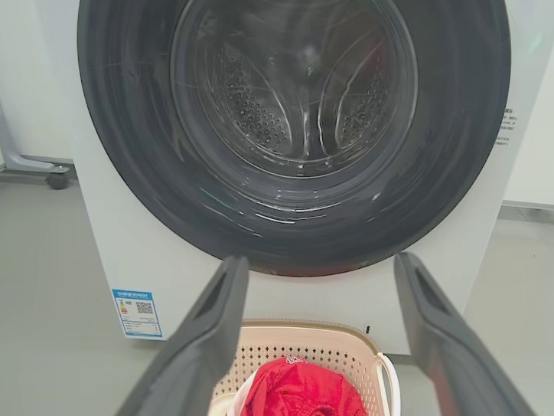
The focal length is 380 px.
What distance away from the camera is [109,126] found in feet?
1.549

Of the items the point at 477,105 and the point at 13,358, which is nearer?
the point at 477,105

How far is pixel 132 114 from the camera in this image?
1.535 ft

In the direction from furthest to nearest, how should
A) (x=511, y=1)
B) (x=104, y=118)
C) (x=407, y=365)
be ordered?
1. (x=407, y=365)
2. (x=104, y=118)
3. (x=511, y=1)

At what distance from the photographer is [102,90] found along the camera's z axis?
1.493 feet

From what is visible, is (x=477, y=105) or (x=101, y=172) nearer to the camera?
(x=477, y=105)

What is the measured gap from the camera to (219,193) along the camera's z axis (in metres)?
0.514

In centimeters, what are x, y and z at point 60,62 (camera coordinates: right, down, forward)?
(-25.8, -17.5, 46.9)

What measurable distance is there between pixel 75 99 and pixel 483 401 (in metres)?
0.539

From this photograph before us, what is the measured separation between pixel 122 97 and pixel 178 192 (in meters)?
0.132

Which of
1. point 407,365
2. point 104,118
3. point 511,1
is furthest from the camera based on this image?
point 407,365

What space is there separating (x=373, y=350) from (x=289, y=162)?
27.9cm

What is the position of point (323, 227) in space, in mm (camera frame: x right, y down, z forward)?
(62, 27, 495)

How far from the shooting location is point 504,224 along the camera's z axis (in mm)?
1089

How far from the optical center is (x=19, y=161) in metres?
1.173

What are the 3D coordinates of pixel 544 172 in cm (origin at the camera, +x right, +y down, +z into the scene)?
(78.3, -10.1, 102.8)

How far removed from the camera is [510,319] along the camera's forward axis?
744 millimetres

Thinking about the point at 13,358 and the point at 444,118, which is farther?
the point at 13,358

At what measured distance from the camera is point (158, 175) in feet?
1.643

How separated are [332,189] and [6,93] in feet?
3.377

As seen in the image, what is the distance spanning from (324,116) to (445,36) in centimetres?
17.8

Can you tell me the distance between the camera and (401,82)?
1.415 ft

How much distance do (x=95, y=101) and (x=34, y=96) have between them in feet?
2.522
